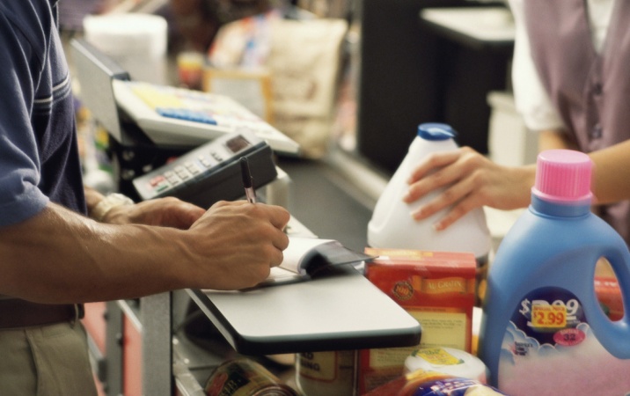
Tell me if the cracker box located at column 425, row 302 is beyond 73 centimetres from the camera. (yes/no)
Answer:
yes
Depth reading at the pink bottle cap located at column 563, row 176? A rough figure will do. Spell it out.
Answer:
one hundred fifty-four centimetres
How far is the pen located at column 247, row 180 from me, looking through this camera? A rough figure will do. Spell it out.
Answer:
one hundred seventy-one centimetres
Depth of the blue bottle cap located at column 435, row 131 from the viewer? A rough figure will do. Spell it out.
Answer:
one hundred eighty-three centimetres
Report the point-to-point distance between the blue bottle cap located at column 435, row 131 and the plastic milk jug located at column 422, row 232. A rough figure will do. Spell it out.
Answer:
fourteen centimetres
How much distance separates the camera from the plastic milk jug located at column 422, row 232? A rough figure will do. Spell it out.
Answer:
one hundred seventy-nine centimetres
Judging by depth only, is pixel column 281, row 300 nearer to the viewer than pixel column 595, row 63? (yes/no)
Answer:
yes
